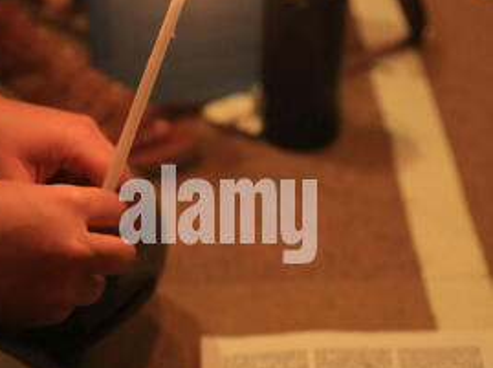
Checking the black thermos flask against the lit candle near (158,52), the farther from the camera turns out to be the black thermos flask.
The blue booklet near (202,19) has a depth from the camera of 135 cm.
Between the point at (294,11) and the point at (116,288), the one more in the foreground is the point at (116,288).
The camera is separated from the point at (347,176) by 129 cm.
